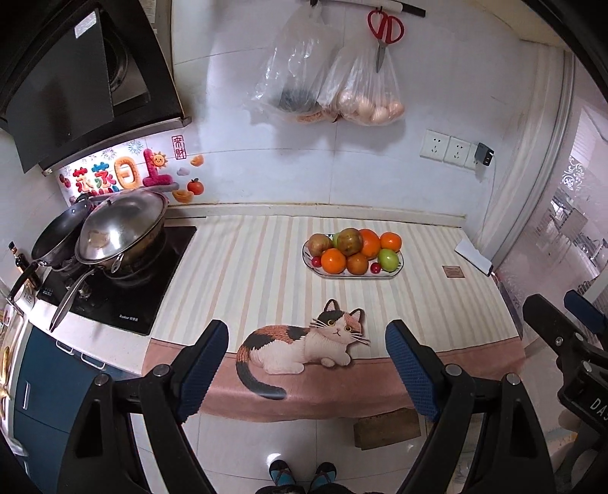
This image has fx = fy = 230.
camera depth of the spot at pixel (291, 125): 556 millimetres.
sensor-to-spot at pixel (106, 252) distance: 400 millimetres.
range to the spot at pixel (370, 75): 389 millimetres.
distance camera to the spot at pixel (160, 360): 398 millimetres.
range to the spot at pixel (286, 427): 909 millimetres.
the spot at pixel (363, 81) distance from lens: 398 millimetres.
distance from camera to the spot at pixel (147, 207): 517 millimetres.
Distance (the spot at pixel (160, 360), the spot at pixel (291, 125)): 661 millimetres.
